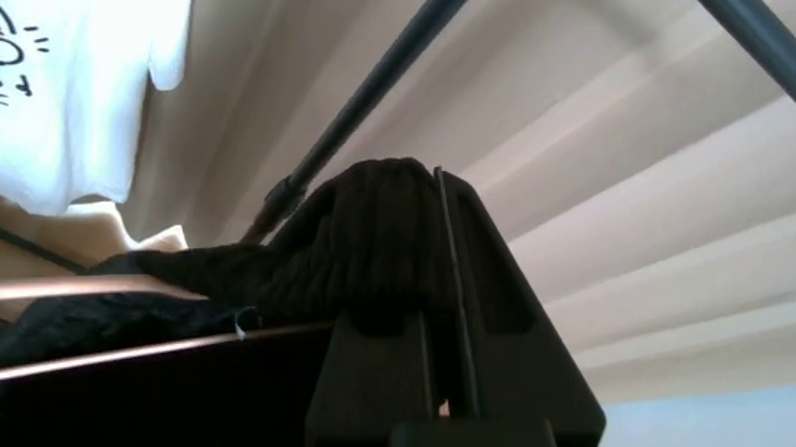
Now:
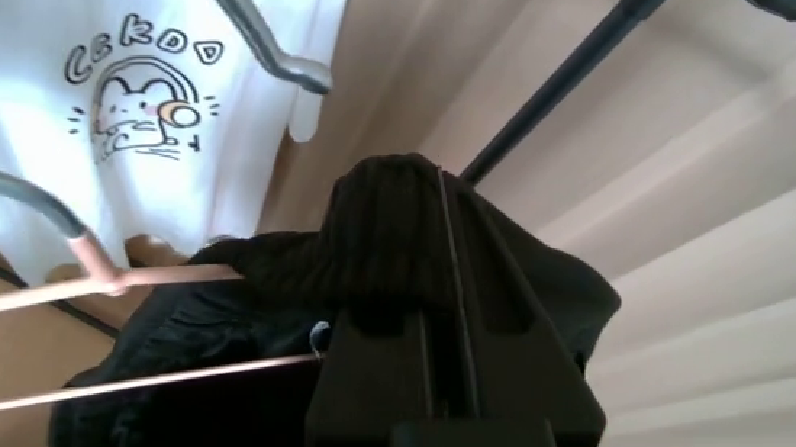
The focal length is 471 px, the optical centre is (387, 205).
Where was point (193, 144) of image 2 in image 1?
[22, 86]
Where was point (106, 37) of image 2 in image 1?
out of view
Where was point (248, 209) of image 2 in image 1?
[119, 165]
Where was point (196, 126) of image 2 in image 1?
[20, 65]
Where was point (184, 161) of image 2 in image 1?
[16, 107]
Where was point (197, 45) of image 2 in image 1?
out of view
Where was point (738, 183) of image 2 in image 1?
[621, 148]
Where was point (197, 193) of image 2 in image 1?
[43, 146]
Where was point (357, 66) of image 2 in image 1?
[230, 2]
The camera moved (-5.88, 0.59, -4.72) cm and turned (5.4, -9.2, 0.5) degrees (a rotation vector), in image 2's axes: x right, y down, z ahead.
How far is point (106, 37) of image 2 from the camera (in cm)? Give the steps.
Same point in image 1: out of view, so can't triangulate
Depth by eye ≈ 45.8 cm
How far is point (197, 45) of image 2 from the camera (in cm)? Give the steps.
Same point in image 1: out of view, so can't triangulate
Depth by eye ≈ 50.7 cm
